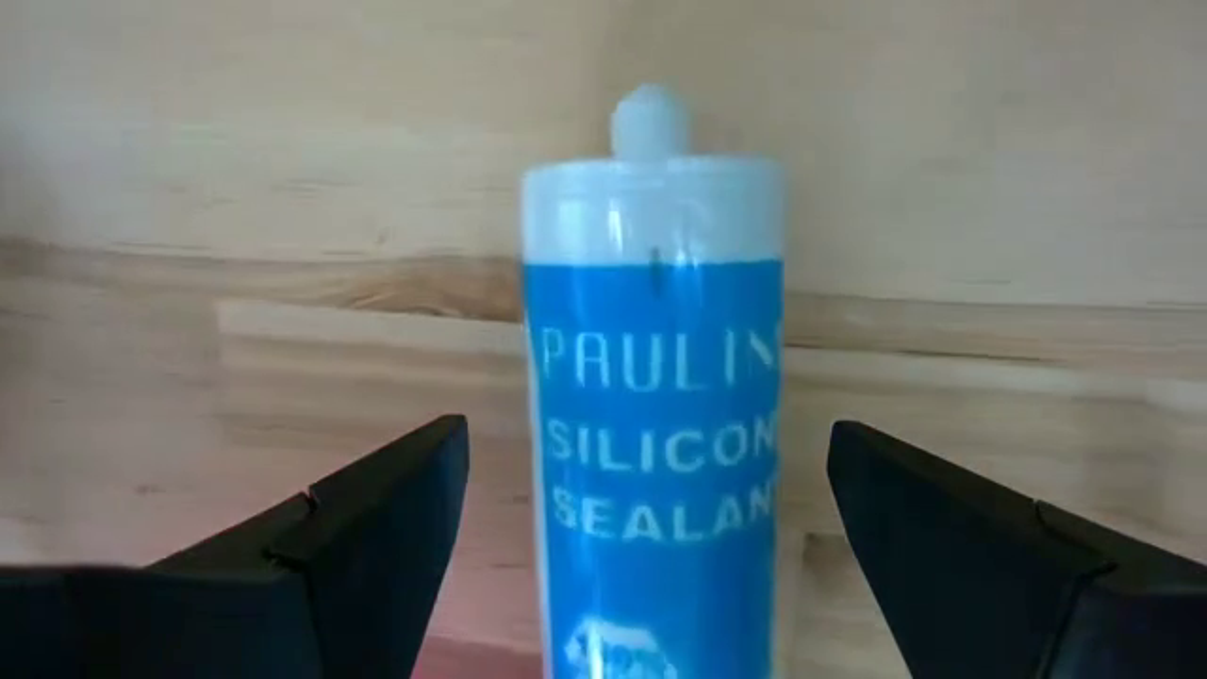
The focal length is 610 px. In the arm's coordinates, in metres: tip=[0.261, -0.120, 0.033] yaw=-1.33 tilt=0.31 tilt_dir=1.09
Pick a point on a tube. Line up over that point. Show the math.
Tube: pixel (657, 415)
Where the gripper would land: (664, 452)
Gap right in the picture ≈ 0.001 m
Gap up in the picture ≈ 0.010 m
Picture right, in the arm's axes = (cos(yaw), sin(yaw)) = (cos(-1.33), sin(-1.33)) = (0.238, -0.971)
Picture up, in the arm's axes = (-sin(yaw), cos(yaw)) = (0.971, 0.238)
Move = gap right * picture right + gap up * picture up = 0.001 * (0.238, -0.971) + 0.010 * (0.971, 0.238) = (0.010, 0.001) m
Target = tip + move = (0.261, -0.120) + (0.010, 0.001) = (0.271, -0.119) m
Length of the move = sqrt(0.010^2 + 0.001^2) = 0.010 m
Lined up before the move (within 0.02 m)? 0.010 < 0.02, so yes
